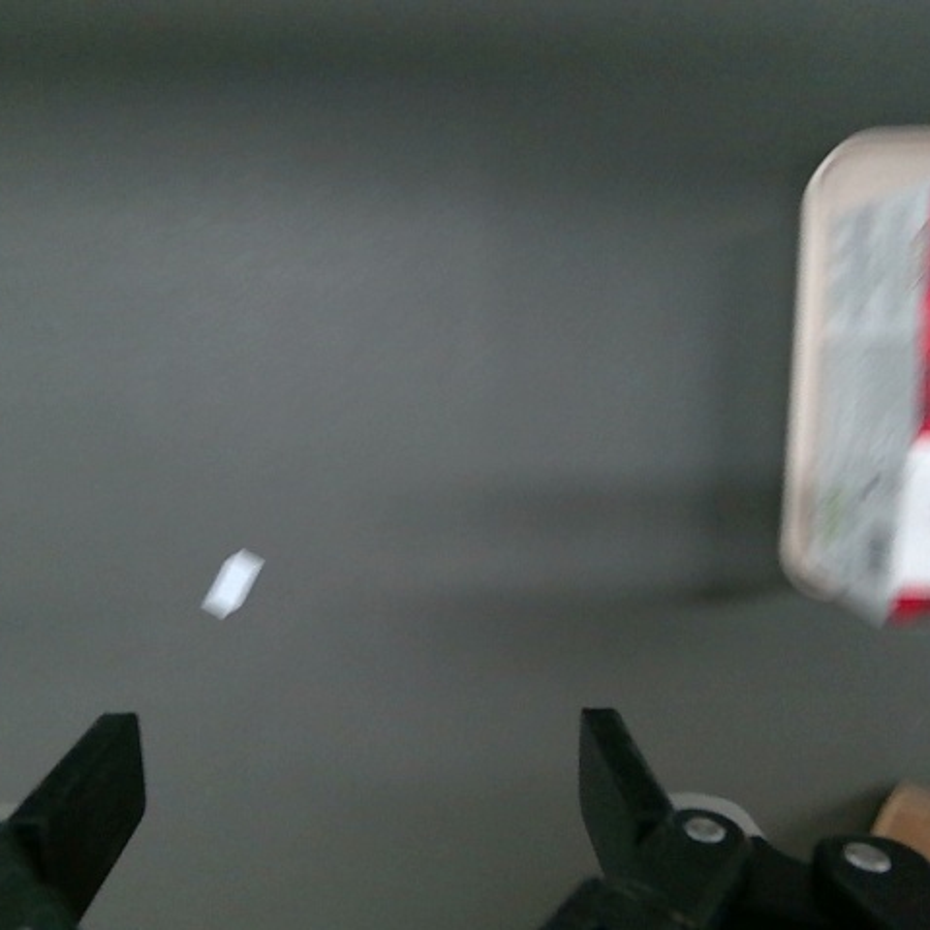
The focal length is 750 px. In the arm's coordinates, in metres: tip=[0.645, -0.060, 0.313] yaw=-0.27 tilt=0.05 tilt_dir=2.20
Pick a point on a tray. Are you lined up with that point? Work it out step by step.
Tray: pixel (870, 163)
Where the gripper would land: (409, 493)
Gap right in the image ≈ 0.267 m
Gap up in the image ≈ 0.192 m
Image right, in the arm's axes = (cos(yaw), sin(yaw)) = (cos(-0.27), sin(-0.27)) = (0.964, -0.267)
Image up, in the arm's axes = (-sin(yaw), cos(yaw)) = (0.267, 0.964)
Move = gap right × image right + gap up × image up = 0.267 × (0.964, -0.267) + 0.192 × (0.267, 0.964) = (0.309, 0.114) m
New position = tip + move = (0.645, -0.060) + (0.309, 0.114) = (0.954, 0.054) m
Length of the move = √(0.309² + 0.114²) = 0.329 m
Lined up (within 0.02 m)? 0.329 ≥ 0.02, so no
